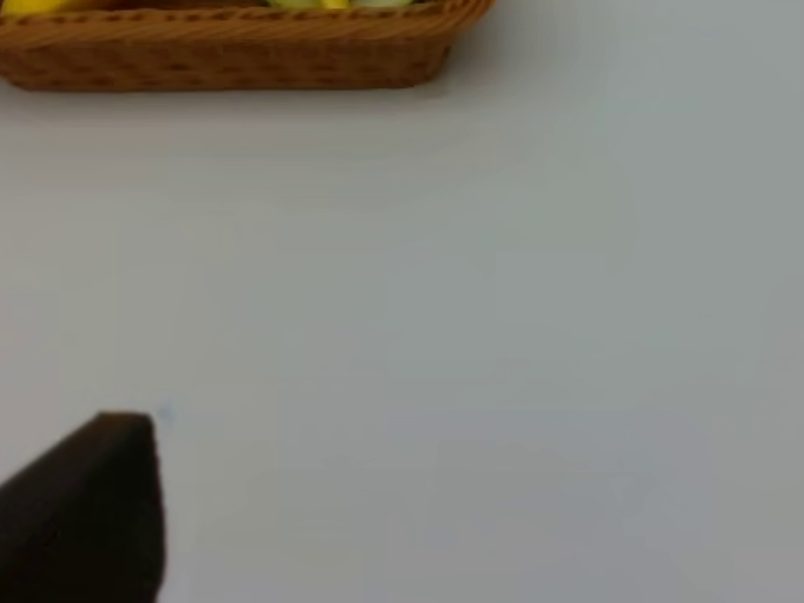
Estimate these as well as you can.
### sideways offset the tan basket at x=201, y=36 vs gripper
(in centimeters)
13.0 centimeters to the left

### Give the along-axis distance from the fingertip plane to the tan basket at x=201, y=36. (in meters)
about 0.343 meters

